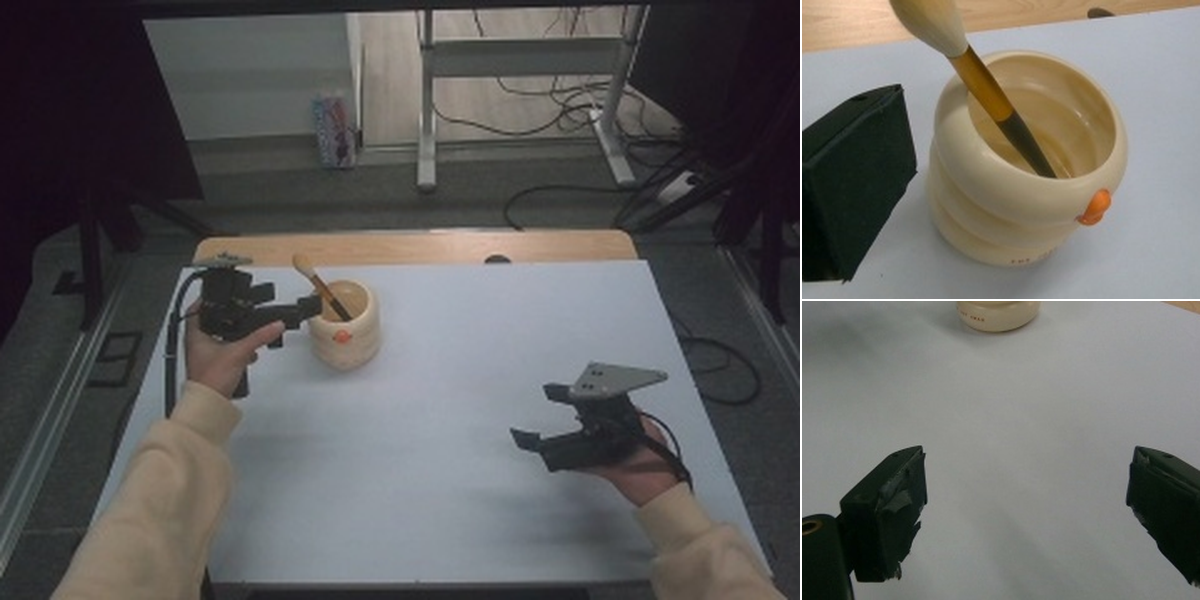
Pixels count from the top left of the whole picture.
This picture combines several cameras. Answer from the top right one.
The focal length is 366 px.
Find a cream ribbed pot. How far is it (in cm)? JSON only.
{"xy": [1027, 180], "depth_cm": 16.0}
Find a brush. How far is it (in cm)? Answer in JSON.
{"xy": [967, 62], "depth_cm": 14.5}
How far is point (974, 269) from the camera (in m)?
0.22
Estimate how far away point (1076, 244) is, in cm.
25.7
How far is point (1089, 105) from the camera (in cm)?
21.7
